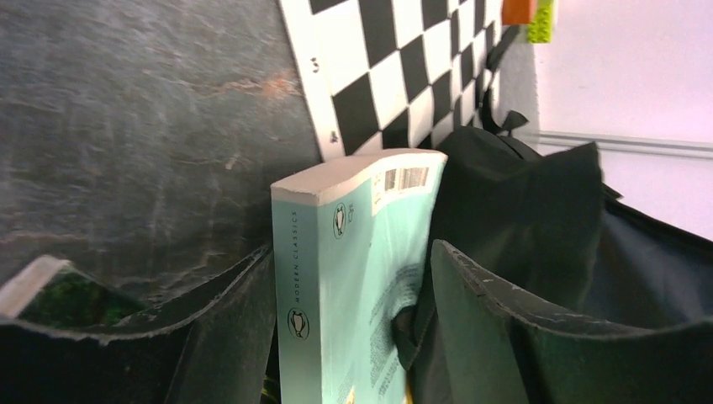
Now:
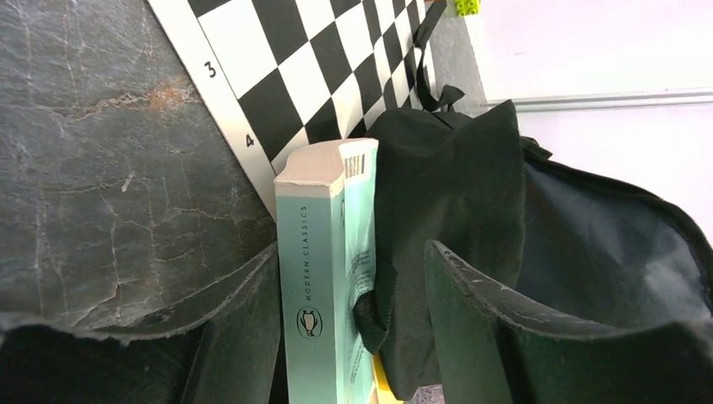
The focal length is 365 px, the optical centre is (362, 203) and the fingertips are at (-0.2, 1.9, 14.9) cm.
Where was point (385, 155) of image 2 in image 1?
[453, 172]
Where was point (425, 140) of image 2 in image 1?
[496, 165]
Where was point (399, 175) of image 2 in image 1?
[466, 195]
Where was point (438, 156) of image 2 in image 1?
[510, 183]
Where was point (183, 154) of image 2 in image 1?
[280, 142]
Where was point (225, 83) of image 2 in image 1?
[325, 80]
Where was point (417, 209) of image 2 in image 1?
[480, 230]
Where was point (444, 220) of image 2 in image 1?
[504, 248]
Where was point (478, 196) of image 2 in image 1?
[547, 231]
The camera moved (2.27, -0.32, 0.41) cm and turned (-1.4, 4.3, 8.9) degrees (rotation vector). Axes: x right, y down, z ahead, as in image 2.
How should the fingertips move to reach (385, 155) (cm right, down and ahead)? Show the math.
Same point in image 1: (453, 172)
Lens distortion: small
With the camera's turn undone = (453, 172) rotated by (1.4, -4.3, -8.9) degrees = (418, 152)
Disparity in x = 418 - 385 = 33 px
Pixels from centre = 418 - 362 = 56 px
Depth = (focal length * move right - pixels from centre * move ahead) / disparity = (365 * 2.27 - 56 * 0.41) / 33 = (828.55 - 22.96) / 33 = 805.59 / 33 = 24.4 cm
Right of the camera = (x - centre x) * depth / focal length = (385 - 362) * 24.4 / 365 = 1.5 cm
Down from the camera = (y - centre y) * depth / focal length = (155 - 203) * 24.4 / 365 = -3.2 cm
Offset = (right, down, depth) - fingertips = (1.5, -3.2, 24.4) - (-0.2, 1.9, 14.9) = (1.7, -5.1, 9.5) cm
If I closed now, would that point be between the fingertips? no
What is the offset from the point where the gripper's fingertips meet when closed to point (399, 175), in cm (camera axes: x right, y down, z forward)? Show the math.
Same point in image 1: (466, 195)
Lens distortion: small
With the camera's turn undone = (466, 195) rotated by (1.4, -4.3, -8.9) degrees = (434, 173)
Disparity in x = 434 - 399 = 35 px
Pixels from centre = 434 - 362 = 72 px
Depth = (focal length * move right - pixels from centre * move ahead) / disparity = (365 * 2.27 - 72 * 0.41) / 35 = (828.55 - 29.52) / 35 = 799.03 / 35 = 22.8 cm
Right of the camera = (x - centre x) * depth / focal length = (399 - 362) * 22.8 / 365 = 2.3 cm
Down from the camera = (y - centre y) * depth / focal length = (175 - 203) * 22.8 / 365 = -1.7 cm
Offset = (right, down, depth) - fingertips = (2.3, -1.7, 22.8) - (-0.2, 1.9, 14.9) = (2.5, -3.6, 7.9) cm
If I closed now, would that point be between the fingertips? no
